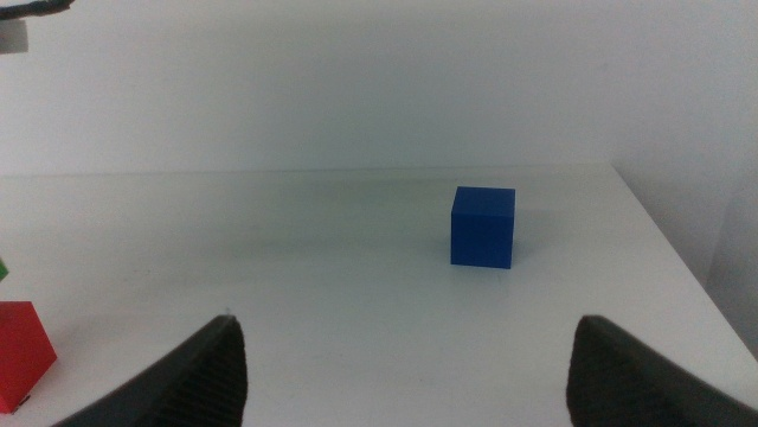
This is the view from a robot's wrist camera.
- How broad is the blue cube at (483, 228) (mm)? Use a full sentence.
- Side to side, the width of the blue cube at (483, 228) is about 49 millimetres.
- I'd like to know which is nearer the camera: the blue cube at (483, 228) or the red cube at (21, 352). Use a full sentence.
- Between the blue cube at (483, 228) and the red cube at (21, 352), the lens is nearest to the red cube.
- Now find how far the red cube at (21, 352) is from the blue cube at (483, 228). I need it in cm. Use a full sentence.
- The distance separating the blue cube at (483, 228) and the red cube at (21, 352) is roughly 33.2 centimetres.
